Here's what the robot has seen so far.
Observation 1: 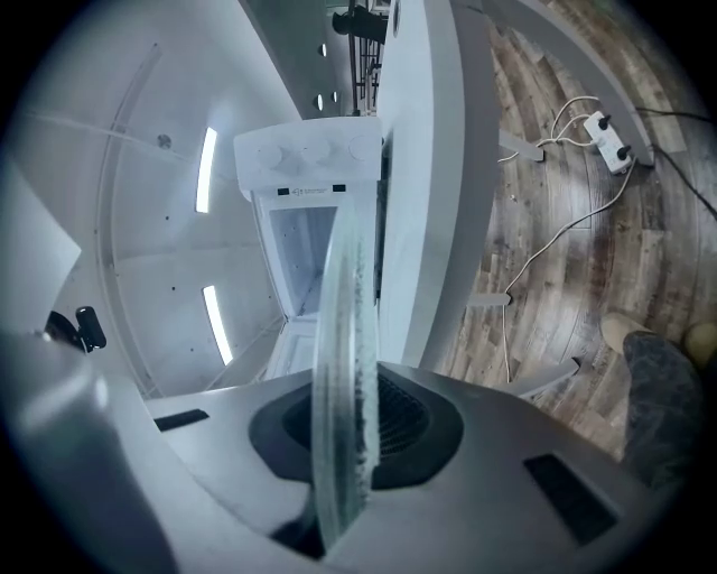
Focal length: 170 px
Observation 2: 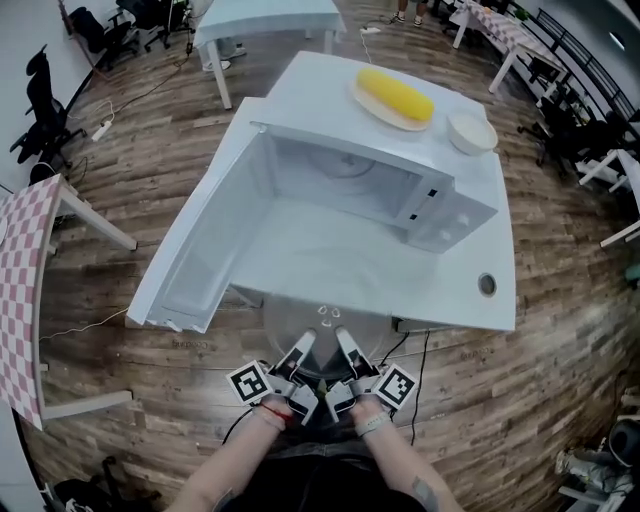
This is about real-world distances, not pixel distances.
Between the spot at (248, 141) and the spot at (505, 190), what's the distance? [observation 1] About 113.9 cm.
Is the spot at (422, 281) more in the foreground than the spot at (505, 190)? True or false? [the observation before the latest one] true
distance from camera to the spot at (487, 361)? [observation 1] About 86.8 cm.
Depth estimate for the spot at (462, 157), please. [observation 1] Around 8.3 cm.
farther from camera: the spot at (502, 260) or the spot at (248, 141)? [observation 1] The spot at (502, 260) is the farther one.
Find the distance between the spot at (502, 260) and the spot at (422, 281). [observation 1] Close to 101.5 cm.
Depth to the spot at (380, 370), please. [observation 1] The spot at (380, 370) sits about 9.0 cm away.
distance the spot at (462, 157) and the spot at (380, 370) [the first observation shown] I get 14.0 cm.
